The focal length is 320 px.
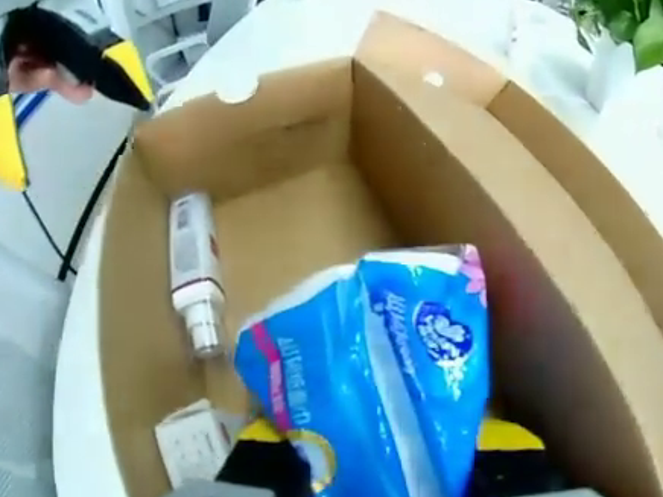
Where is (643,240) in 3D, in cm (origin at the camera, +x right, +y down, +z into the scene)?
(21.2, -1.0, 14.3)

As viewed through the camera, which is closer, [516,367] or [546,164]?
[516,367]

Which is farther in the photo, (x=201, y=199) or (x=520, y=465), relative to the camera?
(x=201, y=199)

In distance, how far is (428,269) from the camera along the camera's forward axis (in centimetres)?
9.4

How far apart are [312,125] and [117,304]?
166mm

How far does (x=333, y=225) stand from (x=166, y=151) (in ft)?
0.415

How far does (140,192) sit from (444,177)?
0.171 meters

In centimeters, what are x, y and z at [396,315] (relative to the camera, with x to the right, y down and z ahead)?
(1.7, 1.8, 8.5)

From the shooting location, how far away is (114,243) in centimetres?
12.5

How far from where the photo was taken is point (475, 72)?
0.222 metres

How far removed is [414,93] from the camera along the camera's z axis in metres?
0.170

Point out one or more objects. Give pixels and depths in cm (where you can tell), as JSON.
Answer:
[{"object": "clear small bottle", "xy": [195, 274]}, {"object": "blue-and-white soft tissue pack", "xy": [377, 408], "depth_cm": 7.1}, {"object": "box", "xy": [393, 218], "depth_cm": 20.8}, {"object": "plant", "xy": [659, 12]}]

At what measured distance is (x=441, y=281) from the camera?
91 millimetres

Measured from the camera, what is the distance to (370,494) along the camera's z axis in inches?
2.38

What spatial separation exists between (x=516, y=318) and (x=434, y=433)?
0.226ft

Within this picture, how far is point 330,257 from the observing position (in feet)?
0.664

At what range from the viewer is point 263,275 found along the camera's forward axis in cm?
20.0

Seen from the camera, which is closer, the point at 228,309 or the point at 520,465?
the point at 520,465
